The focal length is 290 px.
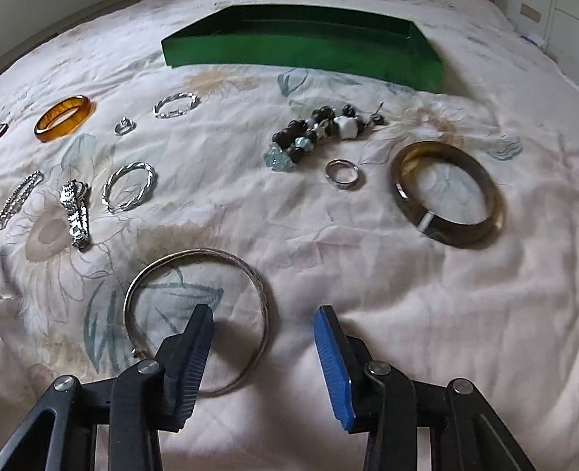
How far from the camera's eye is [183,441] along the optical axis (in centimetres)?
9.0

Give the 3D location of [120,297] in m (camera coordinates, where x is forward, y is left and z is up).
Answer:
(0.121, 0.081, -0.030)

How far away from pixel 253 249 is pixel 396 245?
0.071 m

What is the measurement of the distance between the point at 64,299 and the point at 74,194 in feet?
0.281

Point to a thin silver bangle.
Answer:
[143,275]

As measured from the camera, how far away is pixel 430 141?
0.175 m

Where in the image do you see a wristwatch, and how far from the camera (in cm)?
[76, 212], 15.5 cm

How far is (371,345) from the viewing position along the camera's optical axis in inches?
4.34

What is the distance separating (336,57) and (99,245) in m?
0.258

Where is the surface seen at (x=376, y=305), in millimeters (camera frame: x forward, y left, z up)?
(121, -38, -30)

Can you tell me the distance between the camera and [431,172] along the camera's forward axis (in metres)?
0.167

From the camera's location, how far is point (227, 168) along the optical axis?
0.166m

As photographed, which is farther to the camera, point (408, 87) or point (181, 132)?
point (408, 87)

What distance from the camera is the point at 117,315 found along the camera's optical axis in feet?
0.383

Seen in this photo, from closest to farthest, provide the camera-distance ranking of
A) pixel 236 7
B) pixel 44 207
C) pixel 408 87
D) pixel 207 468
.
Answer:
pixel 207 468 < pixel 44 207 < pixel 408 87 < pixel 236 7

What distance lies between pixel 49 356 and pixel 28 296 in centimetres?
4.3

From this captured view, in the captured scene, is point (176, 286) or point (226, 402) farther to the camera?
point (176, 286)

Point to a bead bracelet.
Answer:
(318, 133)

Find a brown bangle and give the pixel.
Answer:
(450, 197)

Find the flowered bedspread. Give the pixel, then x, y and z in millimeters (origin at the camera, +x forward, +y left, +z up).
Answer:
[422,339], at (110, -58, -44)

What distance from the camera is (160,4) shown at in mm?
789

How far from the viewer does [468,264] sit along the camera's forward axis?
0.428 feet

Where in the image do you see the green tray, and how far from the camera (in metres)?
[303,56], 0.247 metres
